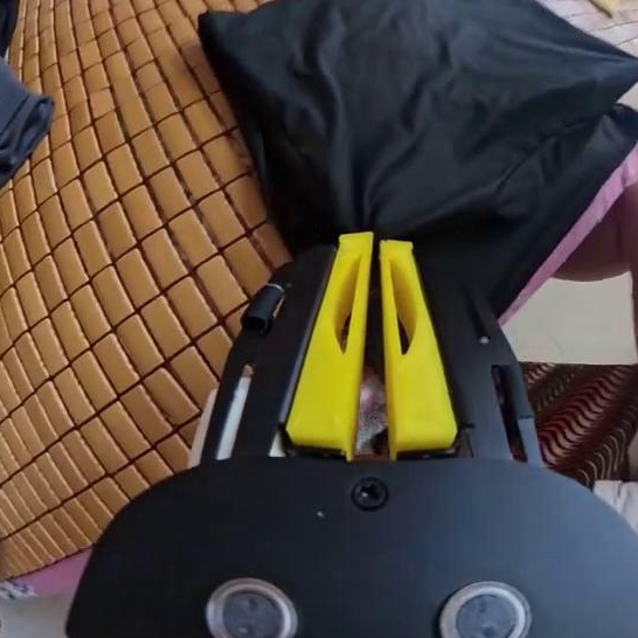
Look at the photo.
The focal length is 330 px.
Distance from camera: which is greater, the spot at <238, 281> or the spot at <607, 416>? spot at <607, 416>
What's the straight distance from the spot at <138, 369> over to the spot at <373, 168>? I need it in cm. No need to be exact. Just the number. 22
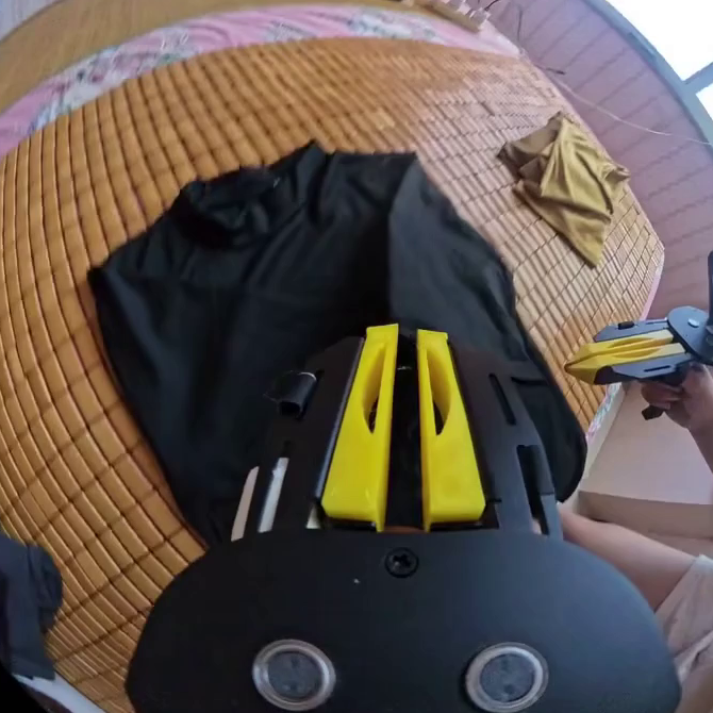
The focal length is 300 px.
Distance from camera: which is greater, the spot at <330, 449> or the spot at <238, 340>? spot at <238, 340>
What's the straight distance from the spot at <388, 154> over to the spot at <330, 449>? I need it in cm. No need to be exact. Just the number. 38
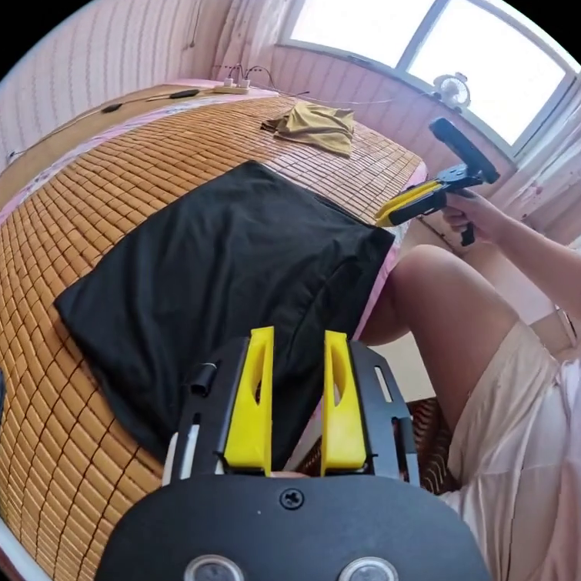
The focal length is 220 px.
Distance from camera: which is greater, the spot at <211, 251> or the spot at <138, 311>? spot at <211, 251>
What's the straight distance from the spot at <425, 238> over to the spot at <177, 355>? I need it in cm. No need to be exact. Just the number. 180
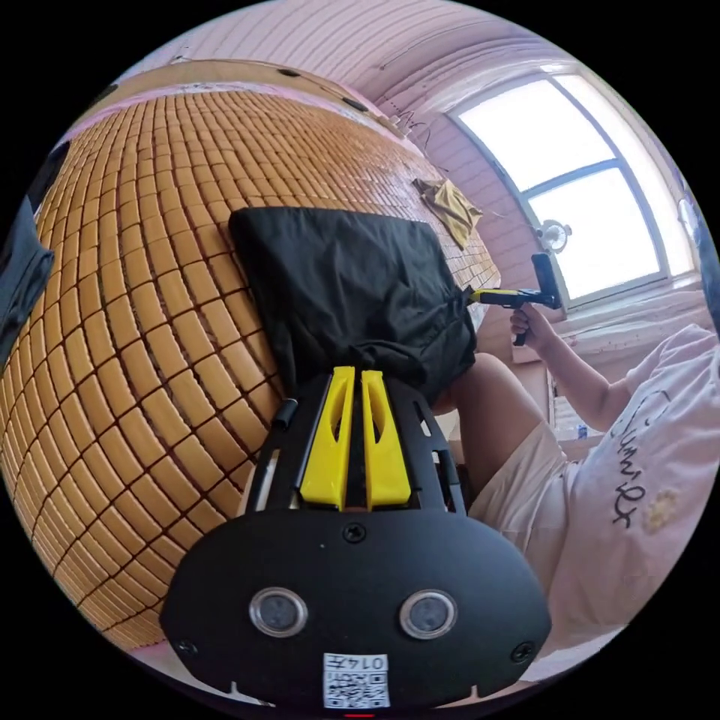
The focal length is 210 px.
Distance from camera: which is greater, the spot at <404, 458> or the spot at <298, 235>? spot at <298, 235>
What's the straight distance from the spot at <298, 235> over to the spot at <303, 280>? I need it in cm. No need to be exact. Just the number. 6
